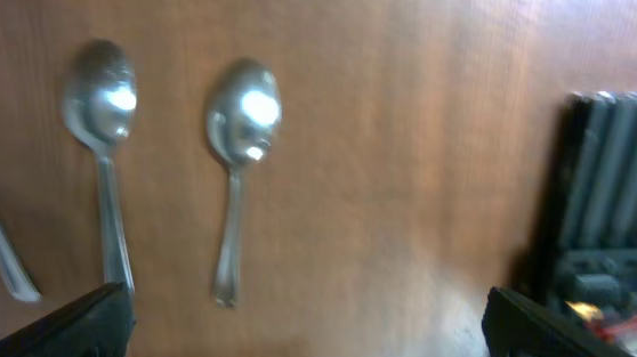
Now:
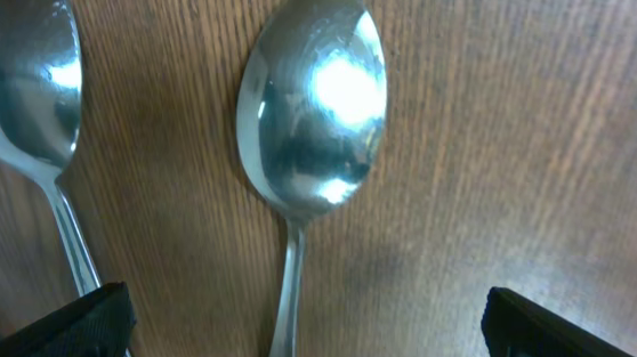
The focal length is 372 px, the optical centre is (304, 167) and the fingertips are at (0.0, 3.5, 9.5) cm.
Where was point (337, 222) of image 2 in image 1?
[258, 173]
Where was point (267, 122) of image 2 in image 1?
[222, 122]
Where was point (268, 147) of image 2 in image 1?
[222, 133]
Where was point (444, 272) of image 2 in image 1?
[314, 200]
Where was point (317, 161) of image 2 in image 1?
[246, 136]
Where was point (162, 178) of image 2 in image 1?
[163, 150]
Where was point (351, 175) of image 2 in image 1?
[262, 144]
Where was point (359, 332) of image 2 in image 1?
[274, 242]
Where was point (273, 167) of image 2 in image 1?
[224, 140]
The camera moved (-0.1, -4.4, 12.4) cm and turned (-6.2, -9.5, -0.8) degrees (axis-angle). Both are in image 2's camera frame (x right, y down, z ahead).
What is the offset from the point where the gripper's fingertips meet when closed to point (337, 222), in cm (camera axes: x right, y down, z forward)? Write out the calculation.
In image 1: (258, 173)
Lens distortion: small
Corrected for the turn = (258, 173) rotated by (6.2, 9.5, 0.8) degrees = (320, 132)
Shift in y = 132 - 222 = -90 px
Pixels from centre = 132 - 167 = -35 px
Depth = (focal length * move down - pixels from centre * move ahead) / shift = (372 * (-4.4) - (-35) * 12.4) / (-90) = (-1636.8 - (-434)) / (-90) = -1202.8 / (-90) = 13.4 cm
Right of the camera = (x - centre x) * depth / focal length = (337 - 304) * 13.4 / 372 = 1.2 cm
Down from the camera = (y - centre y) * depth / focal length = (222 - 167) * 13.4 / 372 = 2.0 cm
From the fingertips = (right, down, depth) - fingertips = (1.2, 2.0, 13.4) - (0.0, 3.5, 9.5) = (1.2, -1.5, 3.9) cm
Between the fingers? no
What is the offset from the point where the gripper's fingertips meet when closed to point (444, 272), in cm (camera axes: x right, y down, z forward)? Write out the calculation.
In image 1: (314, 200)
Lens distortion: small
Corrected for the turn = (314, 200) rotated by (6.2, 9.5, 0.8) degrees = (376, 160)
Shift in y = 160 - 272 = -112 px
Pixels from centre = 160 - 167 = -7 px
Depth = (focal length * move down - pixels from centre * move ahead) / shift = (372 * (-4.4) - (-7) * 12.4) / (-112) = (-1636.8 - (-86.8)) / (-112) = -1550 / (-112) = 13.8 cm
Right of the camera = (x - centre x) * depth / focal length = (444 - 304) * 13.8 / 372 = 5.2 cm
Down from the camera = (y - centre y) * depth / focal length = (272 - 167) * 13.8 / 372 = 3.9 cm
From the fingertips = (right, down, depth) - fingertips = (5.2, 3.9, 13.8) - (0.0, 3.5, 9.5) = (5.2, 0.4, 4.3) cm
Between the fingers? no
